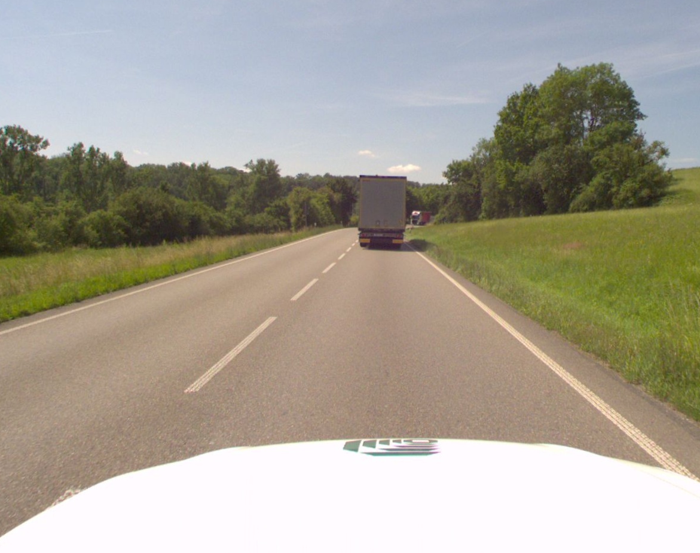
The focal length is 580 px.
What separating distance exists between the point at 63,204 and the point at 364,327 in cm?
6086

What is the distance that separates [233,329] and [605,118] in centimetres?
6565

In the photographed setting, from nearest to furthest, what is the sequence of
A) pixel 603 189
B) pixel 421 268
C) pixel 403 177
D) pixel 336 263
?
pixel 421 268
pixel 336 263
pixel 403 177
pixel 603 189

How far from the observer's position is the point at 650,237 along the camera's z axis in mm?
18993

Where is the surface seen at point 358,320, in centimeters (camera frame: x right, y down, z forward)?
(16, 63, 881)

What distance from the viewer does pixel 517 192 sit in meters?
77.6

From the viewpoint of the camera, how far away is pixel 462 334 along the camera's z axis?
7667mm

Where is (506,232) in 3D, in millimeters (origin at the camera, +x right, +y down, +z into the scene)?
(9681, -2694, 35058)

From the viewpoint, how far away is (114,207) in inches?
2747

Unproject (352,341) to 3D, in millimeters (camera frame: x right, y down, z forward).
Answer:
(64, 783, 7339)

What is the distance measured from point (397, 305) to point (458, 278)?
211 inches

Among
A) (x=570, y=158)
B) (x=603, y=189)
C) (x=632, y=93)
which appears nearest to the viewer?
(x=603, y=189)

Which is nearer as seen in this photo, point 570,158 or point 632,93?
point 570,158

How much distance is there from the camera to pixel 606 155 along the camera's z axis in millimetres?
55904

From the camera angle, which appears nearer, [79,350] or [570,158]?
[79,350]

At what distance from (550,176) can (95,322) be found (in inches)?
2432

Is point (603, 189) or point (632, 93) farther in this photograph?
point (632, 93)

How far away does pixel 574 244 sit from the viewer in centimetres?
2137

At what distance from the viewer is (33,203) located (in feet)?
183

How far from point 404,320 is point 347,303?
2063 millimetres

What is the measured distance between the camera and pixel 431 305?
1025cm

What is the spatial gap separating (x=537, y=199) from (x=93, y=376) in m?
72.7

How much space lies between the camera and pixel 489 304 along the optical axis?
1032 centimetres
